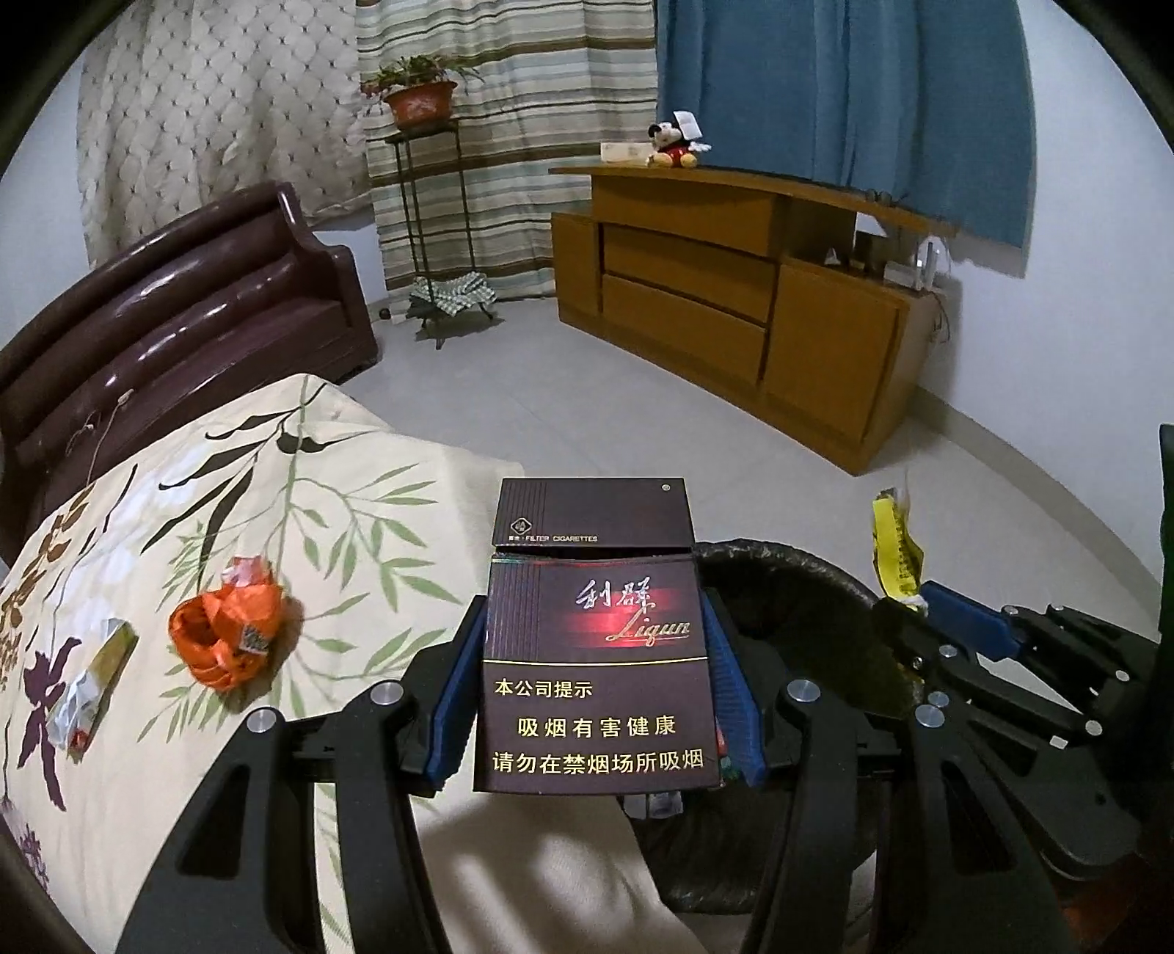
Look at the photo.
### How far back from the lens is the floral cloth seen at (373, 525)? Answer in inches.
7.5 inches

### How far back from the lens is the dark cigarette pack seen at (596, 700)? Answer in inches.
3.7 inches

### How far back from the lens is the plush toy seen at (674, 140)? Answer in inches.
42.9 inches

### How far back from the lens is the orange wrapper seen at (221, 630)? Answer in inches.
4.7 inches

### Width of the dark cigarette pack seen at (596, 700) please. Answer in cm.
5.2 centimetres

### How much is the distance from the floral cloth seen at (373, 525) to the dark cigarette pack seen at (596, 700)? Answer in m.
0.145 metres

